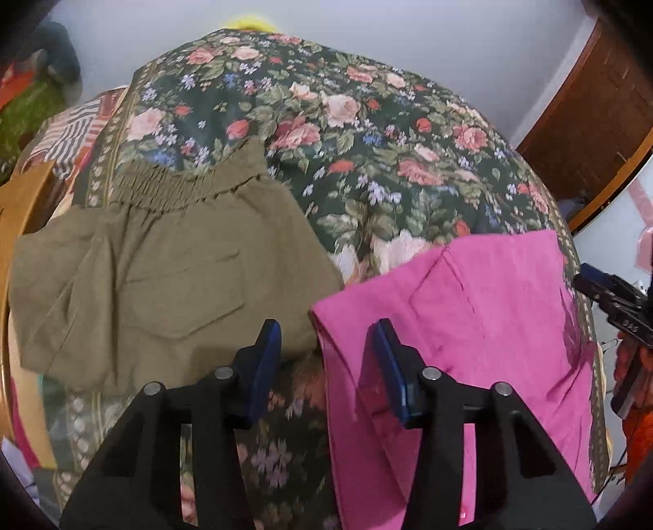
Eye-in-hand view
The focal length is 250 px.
Weighing the surface at <363, 84> against the surface at <194, 206> for camera distance, the nearer is the surface at <194, 206>.
By my estimate, the surface at <141, 215> is 18.1 cm from the camera.
Straight-line distance, the surface at <234, 251> to the surface at <363, 84>: 34.2 cm.
The estimated depth of the surface at <234, 251> from the camera is 17.2 cm.
The surface at <238, 268> has a depth from the camera of 16.6 cm.
The Euclidean distance from the surface at <256, 248> to the surface at <141, 215> measures 12.7 cm.
